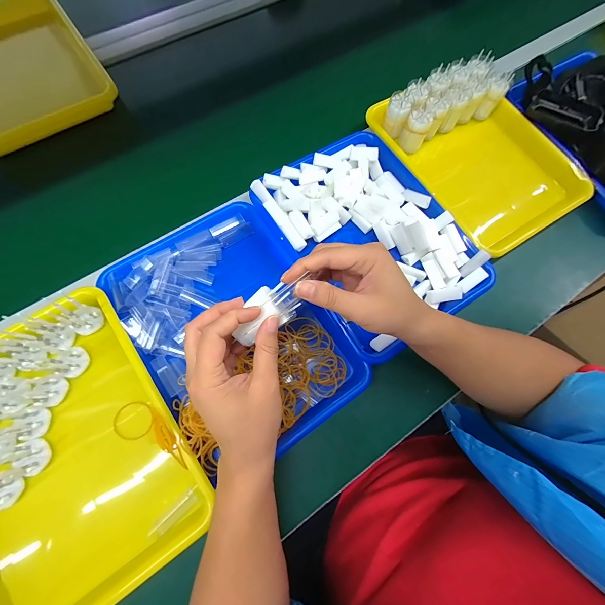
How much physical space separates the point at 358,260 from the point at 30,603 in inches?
20.00

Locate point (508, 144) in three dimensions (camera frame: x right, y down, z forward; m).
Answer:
(0.379, -0.291, 0.520)

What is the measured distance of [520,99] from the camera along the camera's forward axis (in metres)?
0.510

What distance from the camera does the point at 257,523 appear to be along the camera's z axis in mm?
259

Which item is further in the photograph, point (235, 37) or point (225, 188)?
point (235, 37)

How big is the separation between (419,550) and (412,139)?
0.551 m

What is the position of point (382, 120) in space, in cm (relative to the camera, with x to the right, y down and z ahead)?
(13.5, -30.7, 47.8)

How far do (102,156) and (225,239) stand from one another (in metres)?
0.328

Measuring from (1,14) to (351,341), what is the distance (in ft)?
2.892

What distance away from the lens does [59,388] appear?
350mm

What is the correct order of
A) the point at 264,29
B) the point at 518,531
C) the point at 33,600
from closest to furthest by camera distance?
the point at 518,531
the point at 33,600
the point at 264,29

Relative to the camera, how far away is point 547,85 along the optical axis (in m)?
0.481

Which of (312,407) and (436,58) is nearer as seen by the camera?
(312,407)

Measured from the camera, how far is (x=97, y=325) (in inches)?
14.85

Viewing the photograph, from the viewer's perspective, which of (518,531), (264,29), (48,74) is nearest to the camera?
(518,531)

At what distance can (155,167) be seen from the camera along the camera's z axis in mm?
564

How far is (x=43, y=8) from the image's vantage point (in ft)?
1.793

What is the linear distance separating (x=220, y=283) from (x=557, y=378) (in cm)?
43.9

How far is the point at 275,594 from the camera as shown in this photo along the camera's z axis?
10.84 inches

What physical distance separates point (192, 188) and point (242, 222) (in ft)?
0.846

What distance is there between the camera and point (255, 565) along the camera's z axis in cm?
25.2

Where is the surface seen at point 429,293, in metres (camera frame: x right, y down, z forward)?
(0.182, -0.013, 0.404)

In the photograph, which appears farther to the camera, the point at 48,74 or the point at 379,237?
the point at 48,74
